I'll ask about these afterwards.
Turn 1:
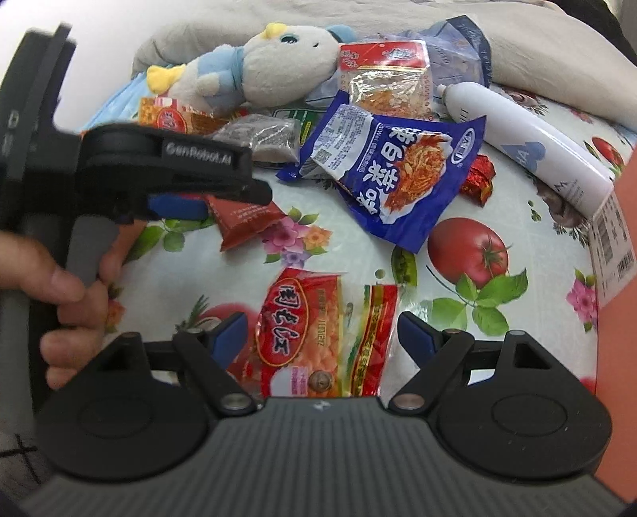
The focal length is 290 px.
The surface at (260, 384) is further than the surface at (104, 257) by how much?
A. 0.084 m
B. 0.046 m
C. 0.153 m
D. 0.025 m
D.
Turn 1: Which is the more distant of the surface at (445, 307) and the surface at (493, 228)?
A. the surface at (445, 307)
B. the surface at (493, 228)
B.
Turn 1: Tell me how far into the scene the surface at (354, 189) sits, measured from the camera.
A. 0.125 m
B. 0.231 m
B.
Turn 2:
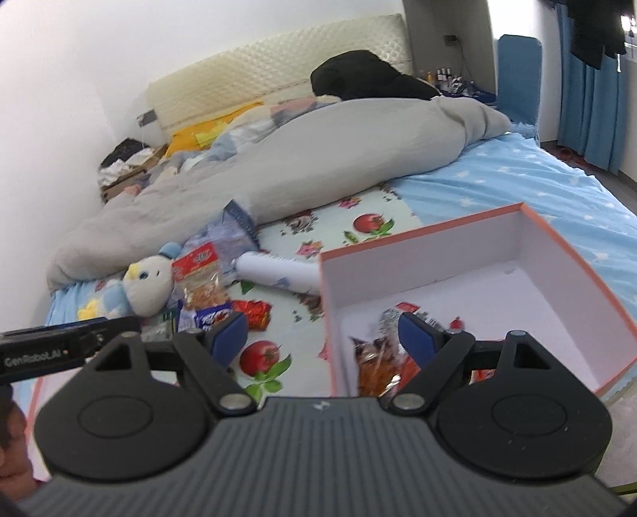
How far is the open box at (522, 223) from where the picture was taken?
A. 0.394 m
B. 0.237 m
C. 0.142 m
A.
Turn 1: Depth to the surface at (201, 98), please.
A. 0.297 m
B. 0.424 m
A.
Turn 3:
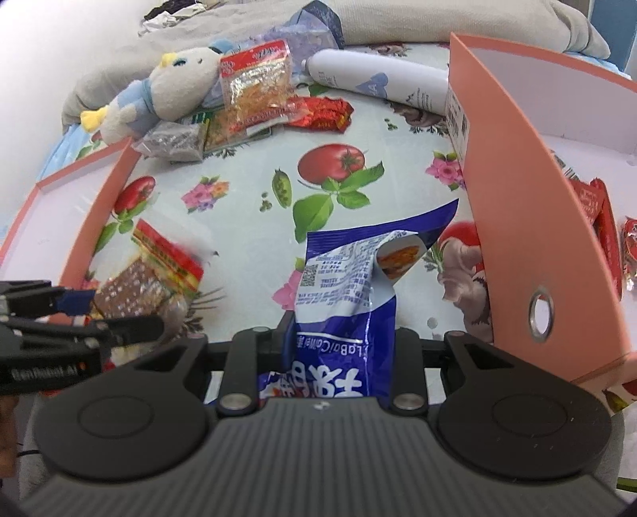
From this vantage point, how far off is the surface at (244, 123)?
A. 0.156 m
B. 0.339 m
B.
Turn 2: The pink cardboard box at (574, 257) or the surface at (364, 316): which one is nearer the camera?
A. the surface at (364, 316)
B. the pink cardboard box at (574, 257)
B.
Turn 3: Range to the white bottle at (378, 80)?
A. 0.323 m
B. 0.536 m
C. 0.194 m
A.
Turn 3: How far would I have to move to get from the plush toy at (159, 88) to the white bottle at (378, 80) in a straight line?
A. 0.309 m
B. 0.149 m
A.
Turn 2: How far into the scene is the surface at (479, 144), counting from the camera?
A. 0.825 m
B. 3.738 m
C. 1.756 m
A.
